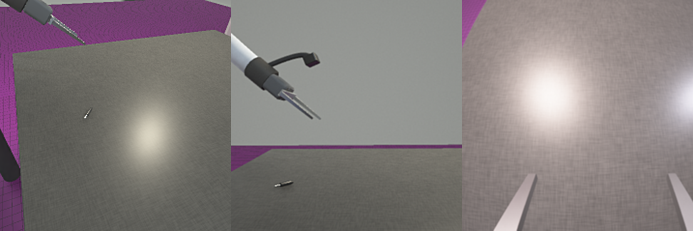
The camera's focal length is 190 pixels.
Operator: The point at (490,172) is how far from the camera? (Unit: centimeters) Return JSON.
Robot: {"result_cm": 26}
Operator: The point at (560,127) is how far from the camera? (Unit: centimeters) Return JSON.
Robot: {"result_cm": 28}
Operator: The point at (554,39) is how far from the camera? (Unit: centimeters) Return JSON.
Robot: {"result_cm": 35}
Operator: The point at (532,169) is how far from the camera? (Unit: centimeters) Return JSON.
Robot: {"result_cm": 26}
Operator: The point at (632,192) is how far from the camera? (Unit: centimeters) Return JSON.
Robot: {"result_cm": 24}
